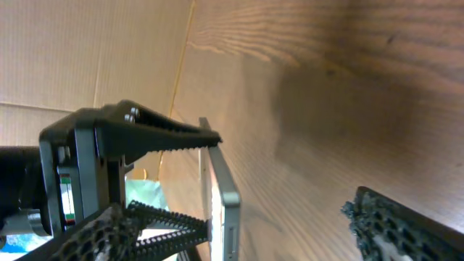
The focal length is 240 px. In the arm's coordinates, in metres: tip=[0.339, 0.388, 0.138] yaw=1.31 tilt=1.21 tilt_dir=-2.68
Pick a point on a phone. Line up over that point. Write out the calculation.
Phone: pixel (221, 195)
Where the gripper would land: (409, 216)
Error right in the picture ≈ -0.014 m
Error up in the picture ≈ 0.009 m
Picture right, in the arm's axes = (cos(yaw), sin(yaw)) = (cos(1.31), sin(1.31)) = (0.258, 0.966)
Picture up, in the arm's axes = (-sin(yaw), cos(yaw)) = (-0.966, 0.258)
Move = error right × picture right + error up × picture up = -0.014 × (0.258, 0.966) + 0.009 × (-0.966, 0.258) = (-0.012, -0.011) m
Goal = tip + move = (0.339, 0.388) + (-0.012, -0.011) = (0.327, 0.377) m
Distance to move = √((-0.012)² + (-0.011)²) = 0.016 m
Lined up to begin with (within 0.02 m)? 0.016 < 0.02, so yes
